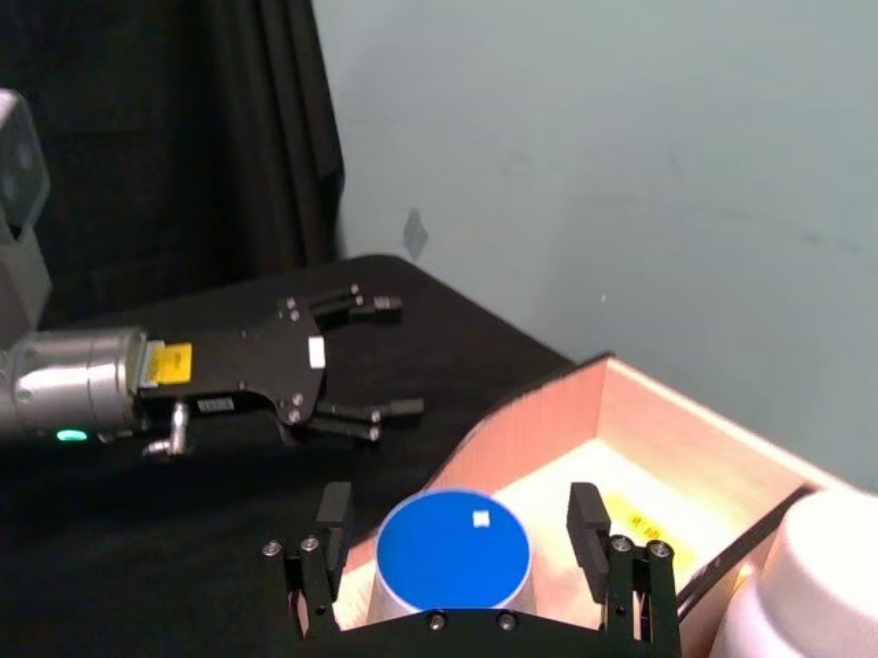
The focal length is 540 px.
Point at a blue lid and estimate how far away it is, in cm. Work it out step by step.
Position in the image: (453, 553)
Opposite edges: (376, 552), (528, 546)
Span in the image = sqrt((528 - 376)**2 + (552 - 546)**2) = 152 px
True span ~ 5.2 cm
Depth = focal length * true span / span in the image = 540 * 5.2 / 152 = 18.5 cm
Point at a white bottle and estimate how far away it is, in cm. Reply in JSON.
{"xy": [810, 577], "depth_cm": 11.8}
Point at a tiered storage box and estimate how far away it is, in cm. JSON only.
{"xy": [657, 413], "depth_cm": 26.9}
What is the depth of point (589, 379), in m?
0.286
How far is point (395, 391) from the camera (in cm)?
50.7
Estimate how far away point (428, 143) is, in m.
0.659
